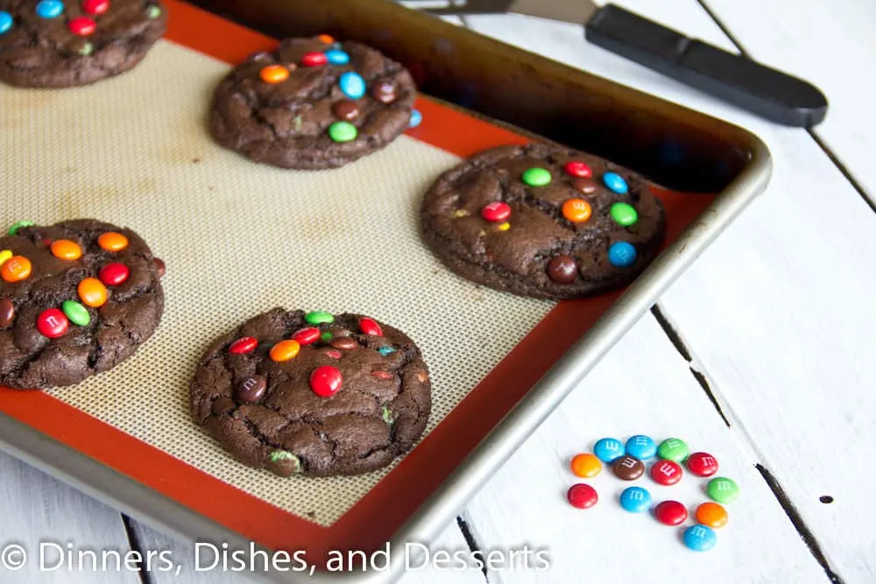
more remote of the black spatula handle at (x=708, y=67) and the chocolate cookie at (x=543, y=221) ... black spatula handle
the chocolate cookie at (x=543, y=221) estimated length (centimetres) ... 10.4
the black spatula handle at (x=708, y=67) maximum length (centimetres) ... 12.4
the chocolate cookie at (x=543, y=221) → the black spatula handle at (x=708, y=67) length (centimetres) ... 16.5
